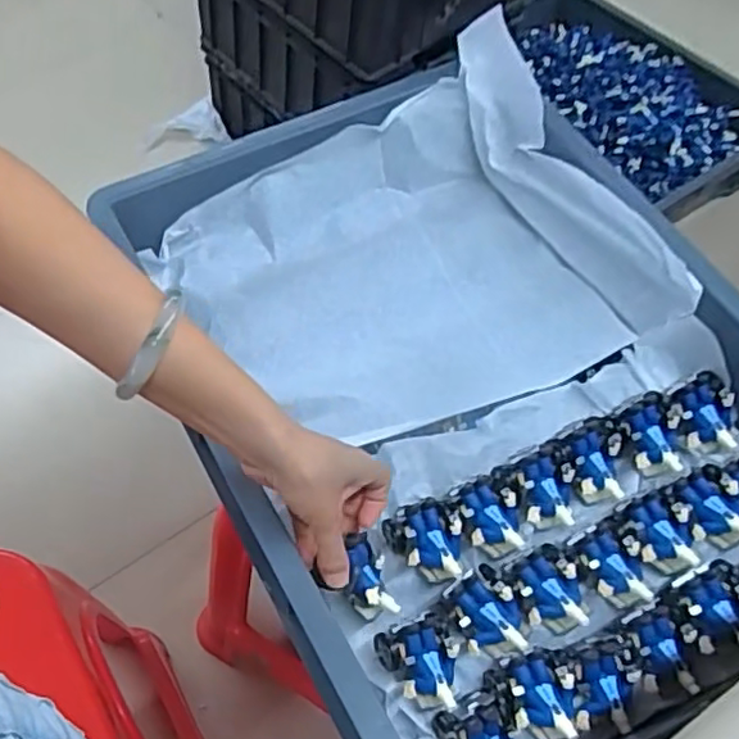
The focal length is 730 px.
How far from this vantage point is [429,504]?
21.64 inches

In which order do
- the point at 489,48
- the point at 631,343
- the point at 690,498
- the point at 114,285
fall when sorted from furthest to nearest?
the point at 489,48
the point at 631,343
the point at 690,498
the point at 114,285

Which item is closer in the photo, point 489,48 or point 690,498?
point 690,498

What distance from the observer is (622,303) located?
2.316 feet

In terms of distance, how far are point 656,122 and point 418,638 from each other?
1.469 m

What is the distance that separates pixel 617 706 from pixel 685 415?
24.6 cm

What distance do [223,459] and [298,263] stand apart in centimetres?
27.9

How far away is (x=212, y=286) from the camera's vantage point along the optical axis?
70.3 centimetres

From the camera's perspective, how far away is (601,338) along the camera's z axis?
2.227ft

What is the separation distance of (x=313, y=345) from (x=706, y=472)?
32.9 cm

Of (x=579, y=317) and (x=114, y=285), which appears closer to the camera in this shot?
(x=114, y=285)

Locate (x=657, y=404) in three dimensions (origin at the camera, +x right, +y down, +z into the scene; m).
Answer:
(0.221, 0.038, 0.635)

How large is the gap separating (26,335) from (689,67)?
57.57 inches

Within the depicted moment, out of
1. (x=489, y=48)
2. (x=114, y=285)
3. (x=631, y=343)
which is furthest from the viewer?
(x=489, y=48)

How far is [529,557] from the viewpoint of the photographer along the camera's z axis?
55.2 centimetres

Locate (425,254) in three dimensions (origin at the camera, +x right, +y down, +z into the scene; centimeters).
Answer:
(4.5, -9.7, 75.7)

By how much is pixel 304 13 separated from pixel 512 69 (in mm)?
712

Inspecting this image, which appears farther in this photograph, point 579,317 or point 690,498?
point 579,317

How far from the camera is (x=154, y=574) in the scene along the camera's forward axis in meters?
1.119

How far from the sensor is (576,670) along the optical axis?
19.70 inches

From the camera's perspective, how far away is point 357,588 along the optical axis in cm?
49.1

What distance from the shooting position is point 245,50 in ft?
5.132

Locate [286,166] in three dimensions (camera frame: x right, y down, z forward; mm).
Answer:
(-85, -178, 739)
